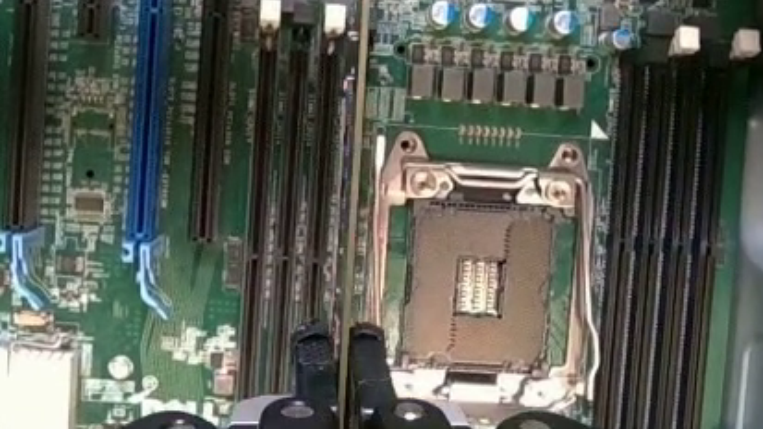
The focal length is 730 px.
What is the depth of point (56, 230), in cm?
24.8
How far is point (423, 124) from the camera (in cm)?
24.9
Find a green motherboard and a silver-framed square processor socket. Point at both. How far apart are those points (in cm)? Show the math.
Green motherboard: at (85, 95), depth: about 24.7 cm
Silver-framed square processor socket: at (490, 280), depth: about 25.0 cm
Gap across the image: about 15.2 cm
Depth gap = 25.0 - 24.7 = 0.3 cm
Straight-line distance = sqrt(gap across the image^2 + depth gap^2) = sqrt(15.2^2 + 0.3^2) = 15.2 cm
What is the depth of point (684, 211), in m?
0.248
